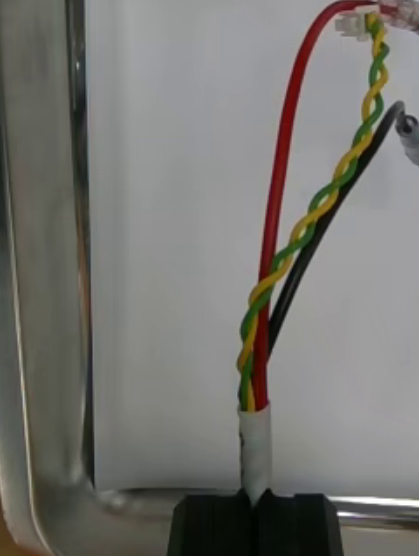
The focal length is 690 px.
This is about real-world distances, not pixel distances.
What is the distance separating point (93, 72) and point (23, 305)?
0.216 feet

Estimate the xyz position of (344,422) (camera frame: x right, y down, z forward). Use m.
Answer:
(0.044, 0.047, 0.231)

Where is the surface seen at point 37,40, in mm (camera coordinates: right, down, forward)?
(-43, -59, 167)

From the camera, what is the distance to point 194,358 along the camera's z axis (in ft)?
0.737

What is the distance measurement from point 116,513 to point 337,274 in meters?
0.112

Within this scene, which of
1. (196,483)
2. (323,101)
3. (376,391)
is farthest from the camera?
(196,483)

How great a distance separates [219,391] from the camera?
229 millimetres

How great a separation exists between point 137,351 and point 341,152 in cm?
9.1

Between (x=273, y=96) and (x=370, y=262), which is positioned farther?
(x=370, y=262)

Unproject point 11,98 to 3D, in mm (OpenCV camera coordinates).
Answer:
(-48, -43, 164)

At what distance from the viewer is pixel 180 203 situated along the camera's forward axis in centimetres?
20.1

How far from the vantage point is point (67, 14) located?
174mm

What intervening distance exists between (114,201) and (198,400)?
0.237 ft

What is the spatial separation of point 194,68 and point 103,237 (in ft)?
0.191

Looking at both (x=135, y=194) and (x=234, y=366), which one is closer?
(x=135, y=194)

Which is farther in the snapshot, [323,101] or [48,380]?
[48,380]

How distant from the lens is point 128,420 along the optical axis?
238 millimetres

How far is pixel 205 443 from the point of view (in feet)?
0.787

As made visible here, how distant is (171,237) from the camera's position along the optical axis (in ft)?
0.677

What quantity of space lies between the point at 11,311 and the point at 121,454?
0.079m

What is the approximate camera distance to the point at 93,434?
0.785 ft

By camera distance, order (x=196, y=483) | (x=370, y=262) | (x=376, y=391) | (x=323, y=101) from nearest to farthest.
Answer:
(x=323, y=101) < (x=370, y=262) < (x=376, y=391) < (x=196, y=483)

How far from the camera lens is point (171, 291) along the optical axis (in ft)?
0.704
